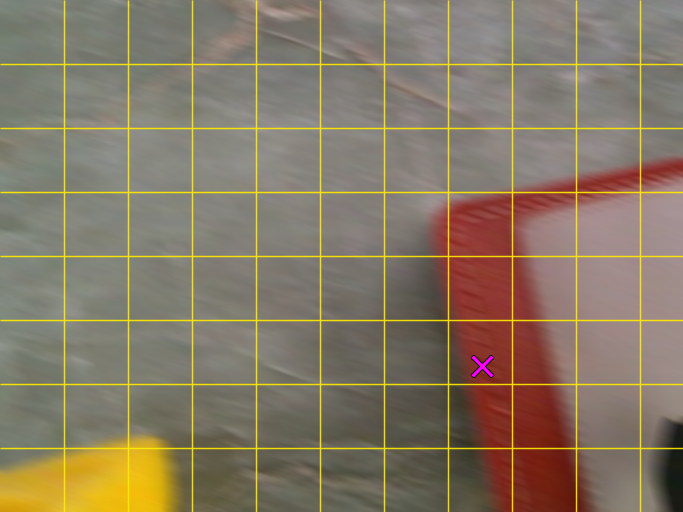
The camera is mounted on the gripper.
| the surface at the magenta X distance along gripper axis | 2 cm |
